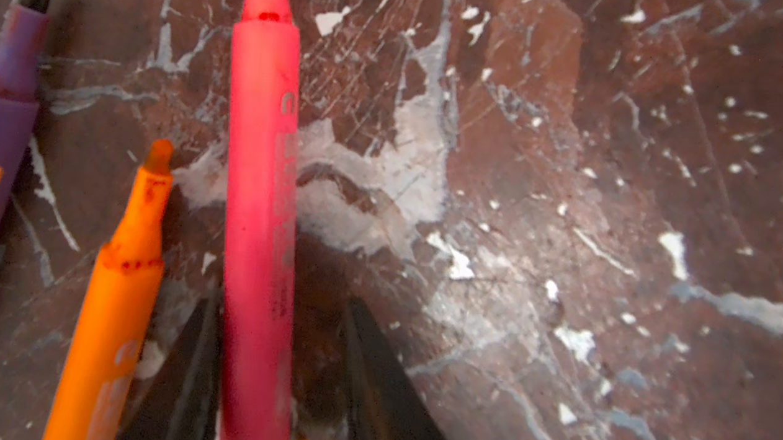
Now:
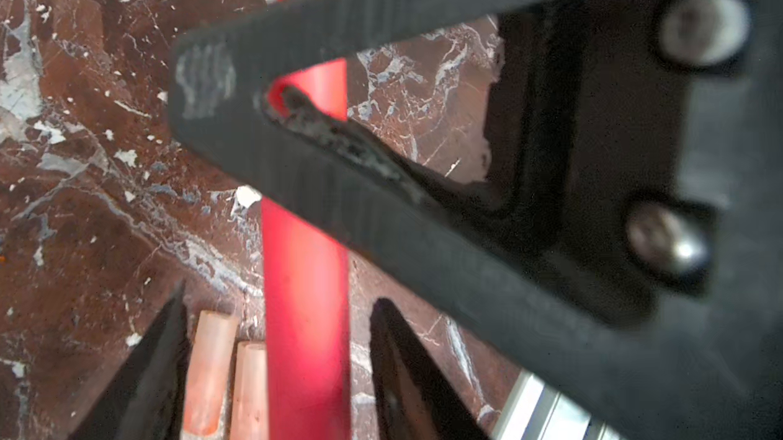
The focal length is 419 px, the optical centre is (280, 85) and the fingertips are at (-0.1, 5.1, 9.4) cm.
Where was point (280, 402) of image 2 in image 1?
out of view
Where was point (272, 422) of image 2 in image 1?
out of view
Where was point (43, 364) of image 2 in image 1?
out of view
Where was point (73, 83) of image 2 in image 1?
[504, 174]
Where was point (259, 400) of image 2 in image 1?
out of view
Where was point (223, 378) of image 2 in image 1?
out of view
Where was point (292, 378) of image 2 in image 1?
out of view
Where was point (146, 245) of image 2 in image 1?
out of view
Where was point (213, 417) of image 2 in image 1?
out of view
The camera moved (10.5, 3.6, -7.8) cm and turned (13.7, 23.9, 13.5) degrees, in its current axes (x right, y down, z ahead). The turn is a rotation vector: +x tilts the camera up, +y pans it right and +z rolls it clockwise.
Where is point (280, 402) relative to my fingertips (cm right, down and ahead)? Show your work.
Match in image 1: out of view, so can't triangulate
Estimated depth ≈ 7.9 cm
Right of the camera ≈ 0.0 cm
Down from the camera ≈ 5.6 cm
Offset = (right, down, depth) - fingertips = (0.0, 5.6, 7.9) - (-0.1, 5.1, 9.4) = (0.1, 0.5, -1.5) cm
Between the fingers? yes
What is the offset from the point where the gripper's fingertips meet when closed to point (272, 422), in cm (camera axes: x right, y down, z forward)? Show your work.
Match in image 1: out of view, so can't triangulate
Estimated depth ≈ 8.0 cm
Right of the camera ≈ -0.2 cm
Down from the camera ≈ 6.1 cm
Offset = (right, down, depth) - fingertips = (-0.2, 6.1, 8.0) - (-0.1, 5.1, 9.4) = (-0.1, 1.0, -1.4) cm
Between the fingers? yes
